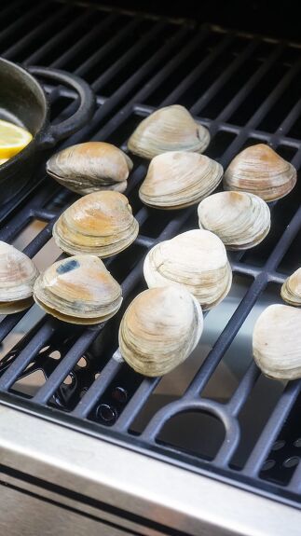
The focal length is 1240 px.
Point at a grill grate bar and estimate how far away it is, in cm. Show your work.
Position in the image: (226, 336)
Endpoints: (189, 397), (265, 274)
Apparent size = sqrt((265 - 189)^2 + (397 - 274)^2) = 145 px
Physical size: about 10.9 cm
Depth = focal length * physical size / apparent size = 1240 * 10.9 / 145 = 93.2 cm
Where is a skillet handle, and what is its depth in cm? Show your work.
Position in the image: (81, 109)
Endpoints: (63, 71), (72, 133)
Apparent size = sqrt((72 - 63)^2 + (133 - 71)^2) = 63 px
Physical size: about 5.8 cm
Depth = focal length * physical size / apparent size = 1240 * 5.8 / 63 = 114.2 cm
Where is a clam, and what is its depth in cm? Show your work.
Position in the image: (160, 330)
Endpoints: (133, 368), (186, 291)
Apparent size = sqrt((186 - 133)^2 + (368 - 291)^2) = 93 px
Physical size: about 6.9 cm
Depth = focal length * physical size / apparent size = 1240 * 6.9 / 93 = 92.0 cm
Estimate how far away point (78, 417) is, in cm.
87.9
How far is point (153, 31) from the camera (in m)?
1.339
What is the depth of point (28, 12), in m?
1.394
